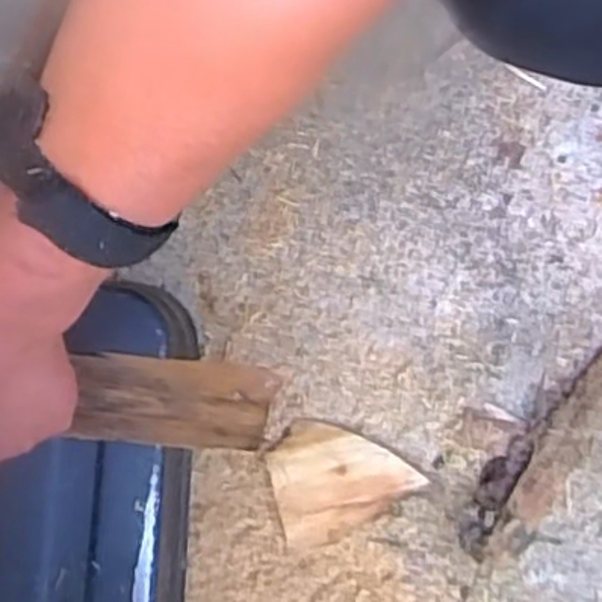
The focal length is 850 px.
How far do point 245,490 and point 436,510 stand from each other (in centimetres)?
10.3

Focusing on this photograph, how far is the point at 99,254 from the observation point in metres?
0.287

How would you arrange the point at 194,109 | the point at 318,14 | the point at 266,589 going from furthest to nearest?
the point at 266,589, the point at 194,109, the point at 318,14

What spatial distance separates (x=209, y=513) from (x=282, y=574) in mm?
48

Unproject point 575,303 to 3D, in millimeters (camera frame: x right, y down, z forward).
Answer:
(158, -2, 519)

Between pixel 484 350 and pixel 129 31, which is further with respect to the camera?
pixel 484 350

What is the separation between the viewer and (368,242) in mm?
512

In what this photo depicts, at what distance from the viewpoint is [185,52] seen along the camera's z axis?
0.232 metres

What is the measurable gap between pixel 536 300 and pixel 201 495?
0.220 meters

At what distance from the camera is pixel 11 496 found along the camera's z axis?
1.378 feet

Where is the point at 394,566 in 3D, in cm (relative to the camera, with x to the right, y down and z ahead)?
(4.7, 13.6, 48.9)

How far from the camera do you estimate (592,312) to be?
51.8cm

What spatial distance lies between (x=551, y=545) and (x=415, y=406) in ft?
0.317

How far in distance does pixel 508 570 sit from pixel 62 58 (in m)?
0.365

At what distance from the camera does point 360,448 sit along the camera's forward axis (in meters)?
0.492

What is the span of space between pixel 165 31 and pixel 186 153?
1.69 inches

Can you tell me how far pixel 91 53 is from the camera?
0.245 meters

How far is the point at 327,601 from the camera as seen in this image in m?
0.483

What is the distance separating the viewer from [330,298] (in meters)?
0.507

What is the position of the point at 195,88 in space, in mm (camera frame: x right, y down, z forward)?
(-30, -62, 239)

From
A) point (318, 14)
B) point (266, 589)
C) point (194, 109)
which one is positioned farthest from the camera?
point (266, 589)

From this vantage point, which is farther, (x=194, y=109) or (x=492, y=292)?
(x=492, y=292)

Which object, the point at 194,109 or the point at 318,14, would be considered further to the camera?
the point at 194,109
